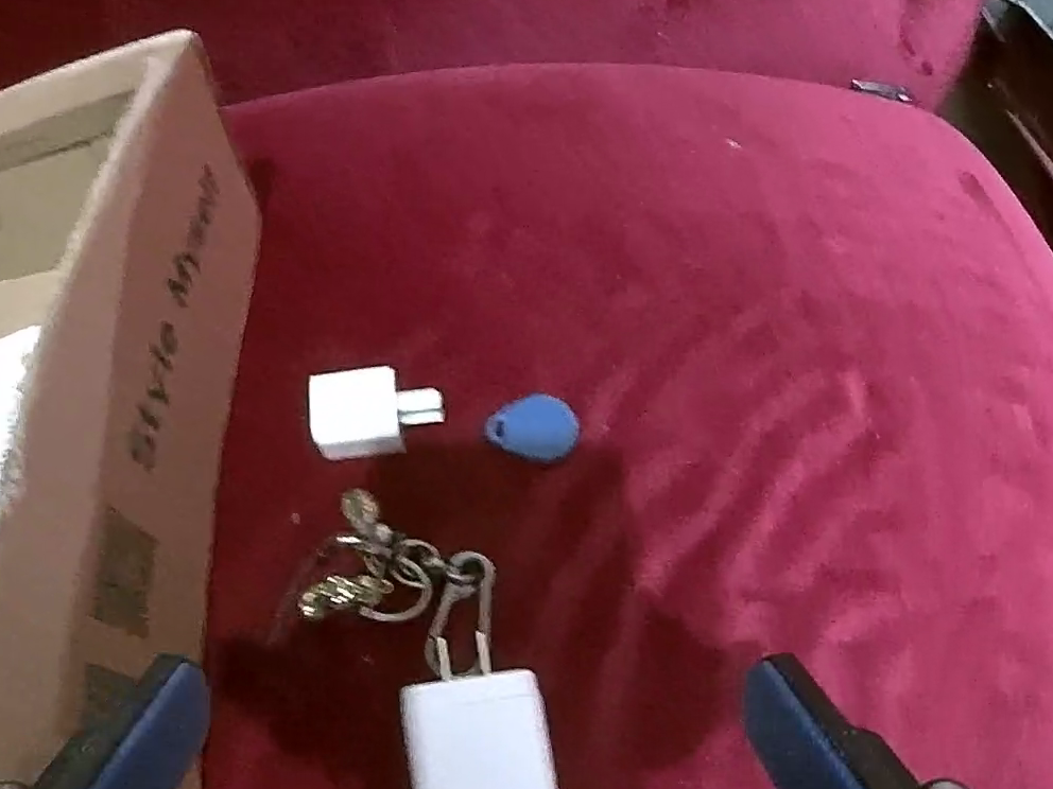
The breadth of the blue key fob is about 3.1 centimetres.
Between the box and the blue key fob, the greater distance from the camera belongs to the blue key fob.
distance from the small white plug near (356, 411) to the box near (152, 371) is roughly 7.2 centimetres
In the comparison between the small white plug and the large white charger, the closer to the camera is the large white charger.
